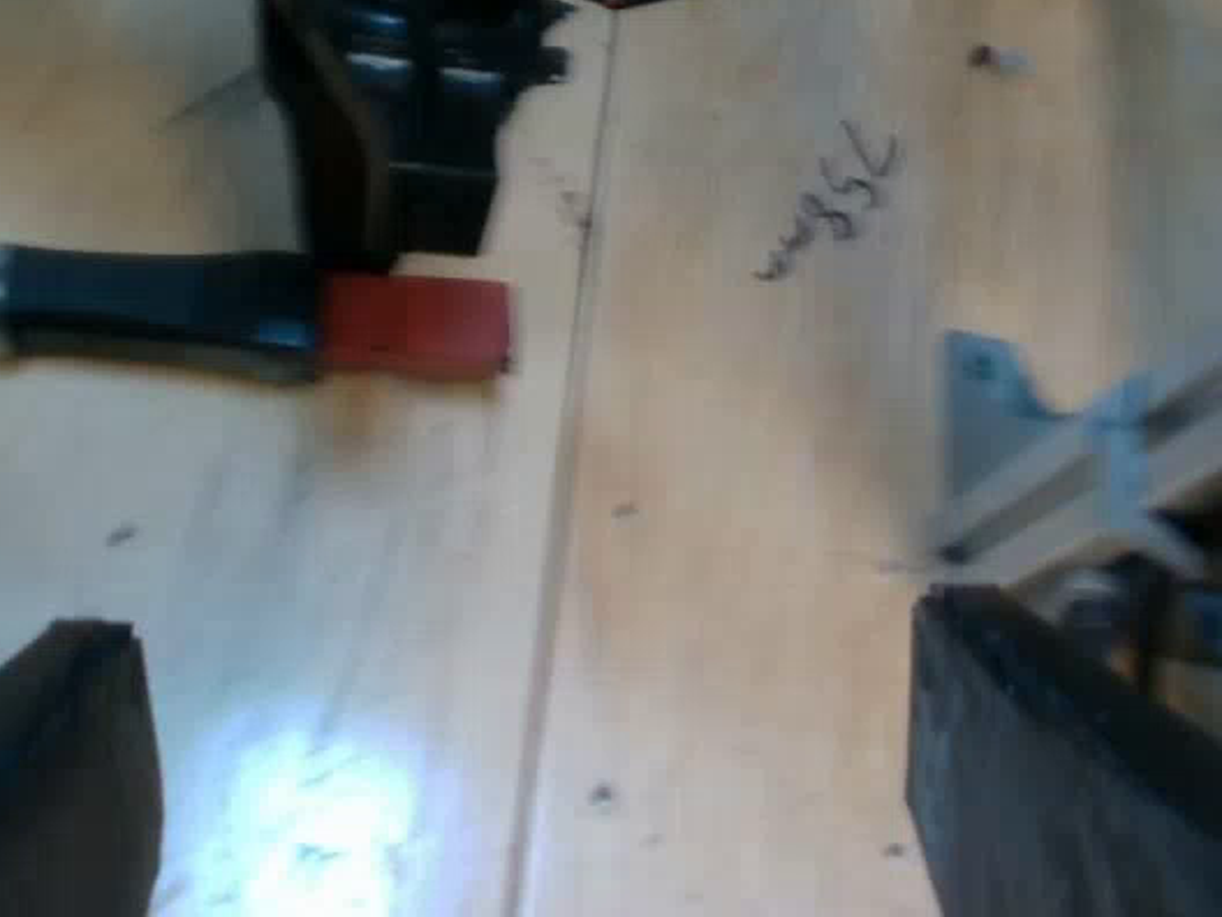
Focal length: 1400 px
- the black handle seen at (237, 313) length: 70 mm
- width of the black handle seen at (237, 313) in scene: 24 mm
- depth to the black handle seen at (237, 313): 330 mm
